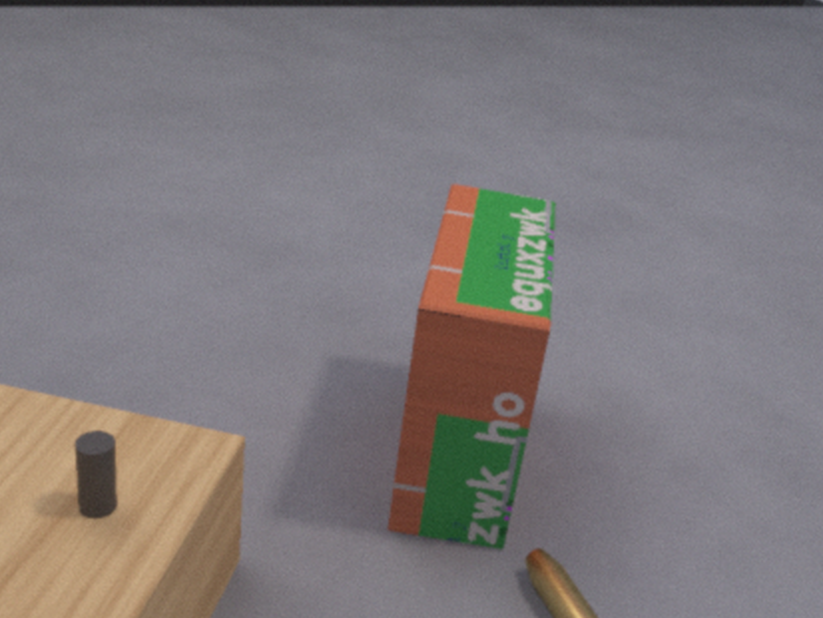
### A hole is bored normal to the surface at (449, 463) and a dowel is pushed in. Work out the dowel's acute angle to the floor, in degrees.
0

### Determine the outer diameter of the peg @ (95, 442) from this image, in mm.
7

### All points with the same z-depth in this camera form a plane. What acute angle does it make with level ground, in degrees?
59

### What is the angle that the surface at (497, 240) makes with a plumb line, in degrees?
90

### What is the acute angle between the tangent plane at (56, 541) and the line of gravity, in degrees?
90

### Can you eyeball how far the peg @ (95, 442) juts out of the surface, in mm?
16

